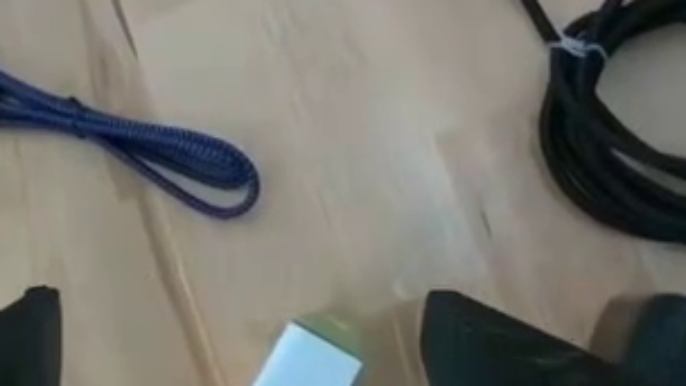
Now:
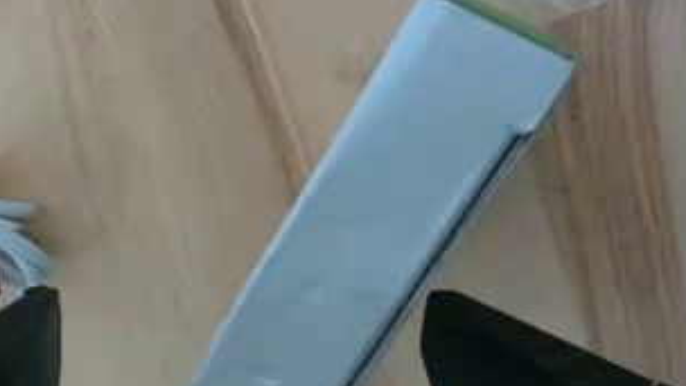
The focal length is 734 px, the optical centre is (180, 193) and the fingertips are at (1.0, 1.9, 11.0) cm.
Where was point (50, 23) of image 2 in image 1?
[33, 279]
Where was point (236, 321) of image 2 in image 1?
out of view
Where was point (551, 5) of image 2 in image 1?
[395, 293]
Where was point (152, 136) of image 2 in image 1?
[108, 376]
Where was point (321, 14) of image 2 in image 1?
[238, 289]
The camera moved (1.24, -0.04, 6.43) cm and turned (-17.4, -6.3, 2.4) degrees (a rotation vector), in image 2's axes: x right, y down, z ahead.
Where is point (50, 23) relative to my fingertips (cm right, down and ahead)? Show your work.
Match in image 1: (33, 279)
Lens distortion: small
With the camera's turn undone = (33, 279) rotated by (17.4, 6.3, -2.4) degrees = (114, 59)
Shift in x = 114 - 50 = 64 px
Pixels from centre = 114 - 180 = -66 px
Depth = (focal length * move right - pixels from centre * move ahead) / shift = (734 * 1.24 - (-66) * 6.43) / 64 = (910.16 - (-424.38)) / 64 = 1334.54 / 64 = 20.9 cm
Right of the camera = (x - centre x) * depth / focal length = (50 - 180) * 20.9 / 734 = -3.7 cm
Down from the camera = (y - centre y) * depth / focal length = (23 - 193) * 20.9 / 734 = -4.8 cm
Offset = (right, down, depth) - fingertips = (-3.7, -4.8, 20.9) - (1.0, 1.9, 11.0) = (-4.7, -6.7, 9.9) cm
Between the fingers? no
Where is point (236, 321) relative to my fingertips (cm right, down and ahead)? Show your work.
Match in image 1: out of view, so can't triangulate
Estimated depth: about 7.8 cm
Right of the camera = (x - centre x) * depth / focal length = (236 - 180) * 7.8 / 734 = 0.6 cm
Down from the camera = (y - centre y) * depth / focal length = (321 - 193) * 7.8 / 734 = 1.4 cm
Offset = (right, down, depth) - fingertips = (0.6, 1.4, 7.8) - (1.0, 1.9, 11.0) = (-0.4, -0.5, -3.2) cm
Between the fingers? maybe
